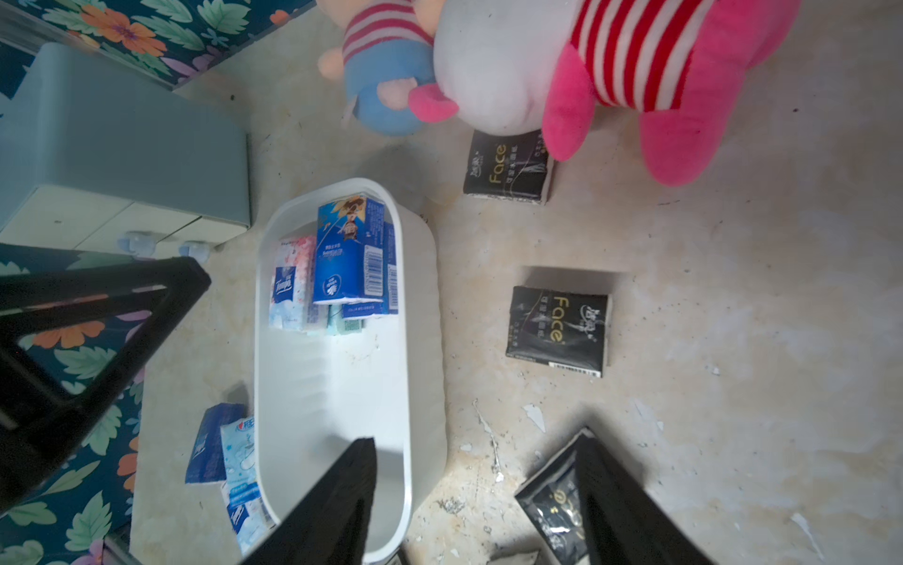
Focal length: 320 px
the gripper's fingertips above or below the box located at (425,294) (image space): Below.
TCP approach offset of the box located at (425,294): 14.6 centimeters.
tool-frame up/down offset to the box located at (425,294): 3.0 centimeters down.
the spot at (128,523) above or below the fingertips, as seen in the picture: Below.
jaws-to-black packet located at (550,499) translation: 5.4 centimeters to the right, 11.2 centimeters down, 5.5 centimeters forward.
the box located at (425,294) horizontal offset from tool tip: 2.8 centimeters to the left.
